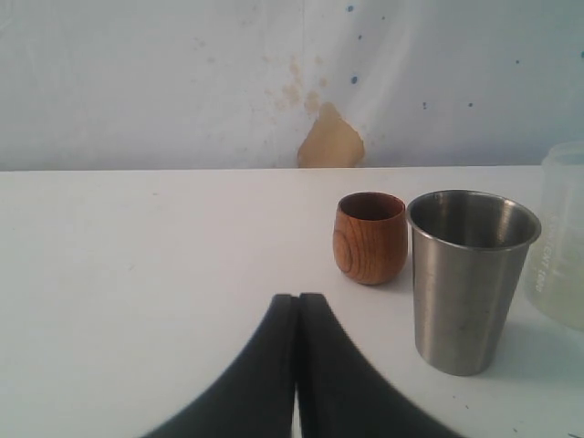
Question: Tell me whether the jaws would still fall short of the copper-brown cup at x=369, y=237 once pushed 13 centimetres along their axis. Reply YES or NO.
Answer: YES

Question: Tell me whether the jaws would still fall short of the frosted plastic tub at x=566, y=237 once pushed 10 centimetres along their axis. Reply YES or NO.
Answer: YES

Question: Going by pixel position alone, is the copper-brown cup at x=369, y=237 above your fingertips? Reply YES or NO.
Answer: YES

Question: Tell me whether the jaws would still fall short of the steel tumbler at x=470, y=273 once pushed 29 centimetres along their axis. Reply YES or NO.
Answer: NO

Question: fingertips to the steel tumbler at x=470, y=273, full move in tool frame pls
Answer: Right 115 millimetres, then down 76 millimetres, then forward 157 millimetres

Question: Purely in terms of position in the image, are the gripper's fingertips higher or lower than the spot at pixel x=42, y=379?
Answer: Higher

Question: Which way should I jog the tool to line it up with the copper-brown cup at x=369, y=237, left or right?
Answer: Right

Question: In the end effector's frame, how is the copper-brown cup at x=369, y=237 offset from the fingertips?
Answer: Right 69 millimetres, then down 103 millimetres, then forward 267 millimetres

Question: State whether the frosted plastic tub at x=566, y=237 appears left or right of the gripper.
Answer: Right

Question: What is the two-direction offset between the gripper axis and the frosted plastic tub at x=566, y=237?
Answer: Right 218 millimetres, then down 84 millimetres

